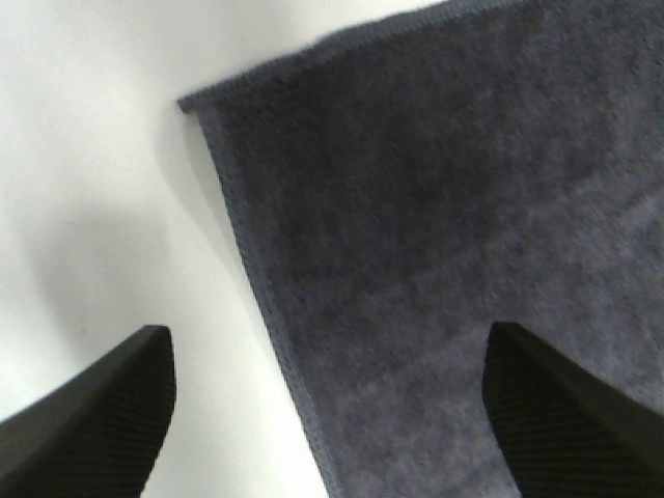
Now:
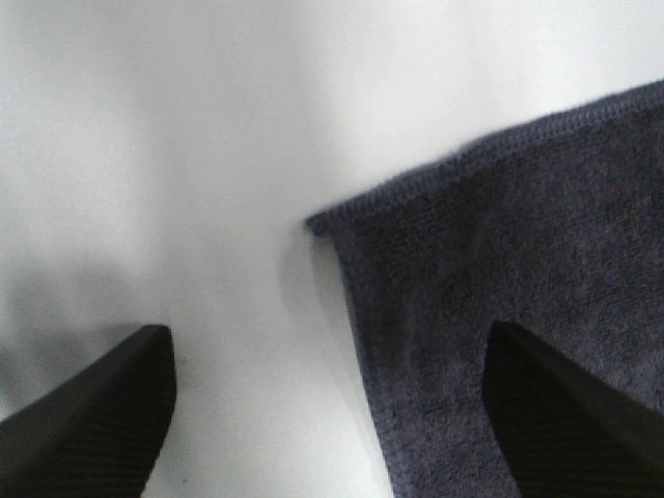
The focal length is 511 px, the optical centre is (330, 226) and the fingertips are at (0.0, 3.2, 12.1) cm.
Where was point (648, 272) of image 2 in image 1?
[493, 158]
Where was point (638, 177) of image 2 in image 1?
[479, 72]
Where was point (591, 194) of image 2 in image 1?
[436, 86]
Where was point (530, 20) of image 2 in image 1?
out of view
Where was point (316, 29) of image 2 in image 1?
out of view
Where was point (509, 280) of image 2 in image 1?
[366, 162]
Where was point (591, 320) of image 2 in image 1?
[443, 200]
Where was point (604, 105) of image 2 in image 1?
[445, 6]
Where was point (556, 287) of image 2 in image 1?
[409, 170]
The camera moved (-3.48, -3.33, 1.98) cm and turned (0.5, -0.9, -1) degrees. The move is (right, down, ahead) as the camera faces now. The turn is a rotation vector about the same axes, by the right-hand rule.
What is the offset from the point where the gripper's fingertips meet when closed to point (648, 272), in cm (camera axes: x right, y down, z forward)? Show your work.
In image 1: (493, 158)
Lens distortion: small
With the camera's turn undone = (493, 158) rotated by (-0.5, 0.9, 1) degrees = (503, 165)
Parallax in x = 503 - 648 = -145 px
Pixels from centre = 503 - 330 = 173 px
Depth = (focal length · move right - pixels from centre · move ahead) / parallax = (511 · (-3.48) - 173 · 1.98) / (-145) = (-1778.28 - 342.54) / (-145) = -2120.82 / (-145) = 14.6 cm
Right of the camera = (x - centre x) · depth / focal length = (648 - 330) · 14.6 / 511 = 9.1 cm
Down from the camera = (y - centre y) · depth / focal length = (272 - 226) · 14.6 / 511 = 1.3 cm
Offset = (right, down, depth) - fingertips = (9.1, 1.3, 14.6) - (0.0, 3.2, 12.1) = (9.1, -1.9, 2.5) cm
Would the fingertips close on that exact spot? no
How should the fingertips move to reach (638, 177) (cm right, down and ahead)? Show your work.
In image 1: (479, 72)
Lens distortion: small
With the camera's turn undone = (479, 72) rotated by (-0.5, 0.9, 1) degrees = (490, 79)
Parallax in x = 490 - 638 = -148 px
Pixels from centre = 490 - 330 = 160 px
Depth = (focal length · move right - pixels from centre · move ahead) / parallax = (511 · (-3.48) - 160 · 1.98) / (-148) = (-1778.28 - 316.8) / (-148) = -2095.08 / (-148) = 14.2 cm
Right of the camera = (x - centre x) · depth / focal length = (638 - 330) · 14.2 / 511 = 8.6 cm
Down from the camera = (y - centre y) · depth / focal length = (177 - 226) · 14.2 / 511 = -1.4 cm
Offset = (right, down, depth) - fingertips = (8.6, -1.4, 14.2) - (0.0, 3.2, 12.1) = (8.6, -4.6, 2.1) cm
Would the fingertips close on that exact spot? no
